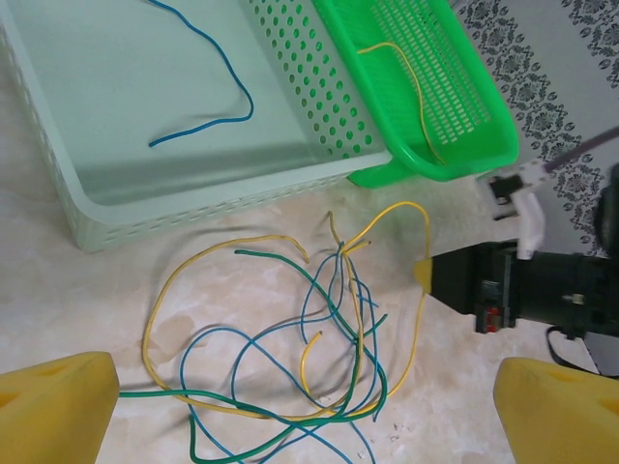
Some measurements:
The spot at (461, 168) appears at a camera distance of 0.36 metres.
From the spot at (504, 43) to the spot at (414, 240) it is 0.48 metres.
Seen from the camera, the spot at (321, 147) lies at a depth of 0.38 metres.
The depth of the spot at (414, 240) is 0.44 metres.
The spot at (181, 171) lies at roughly 0.30 metres from the camera.
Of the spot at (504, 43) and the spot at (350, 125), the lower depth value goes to the spot at (350, 125).
